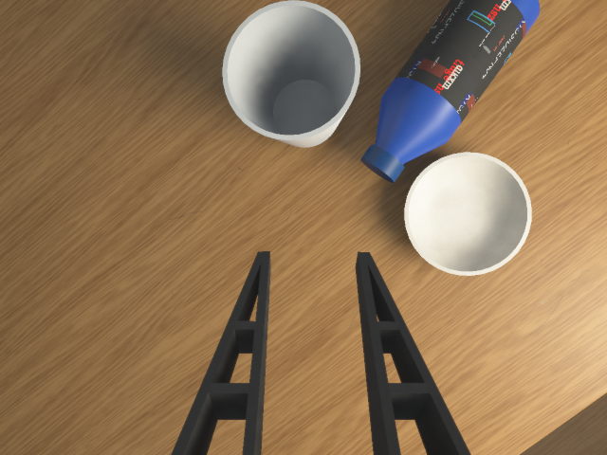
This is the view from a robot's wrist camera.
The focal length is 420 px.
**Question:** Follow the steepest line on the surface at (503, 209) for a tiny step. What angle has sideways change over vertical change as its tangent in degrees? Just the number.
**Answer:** 51

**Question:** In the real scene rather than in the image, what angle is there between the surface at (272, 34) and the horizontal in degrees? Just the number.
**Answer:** 82

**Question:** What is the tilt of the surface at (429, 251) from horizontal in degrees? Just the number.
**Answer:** 54

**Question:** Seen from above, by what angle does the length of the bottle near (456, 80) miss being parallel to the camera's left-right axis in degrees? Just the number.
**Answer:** 54

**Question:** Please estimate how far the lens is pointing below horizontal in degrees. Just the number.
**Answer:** 85

